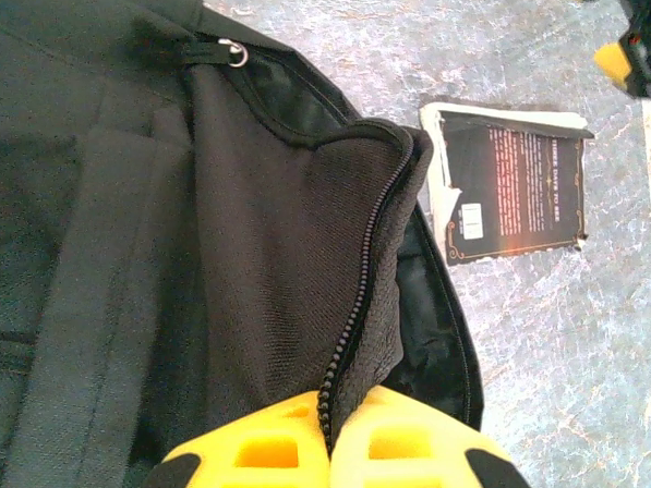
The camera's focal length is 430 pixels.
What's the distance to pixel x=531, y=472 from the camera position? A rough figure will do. 42 centimeters.
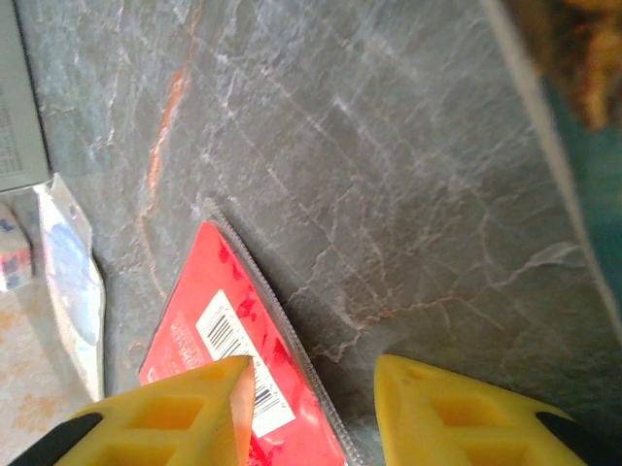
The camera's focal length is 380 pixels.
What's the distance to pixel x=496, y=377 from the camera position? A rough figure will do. 7 centimeters.
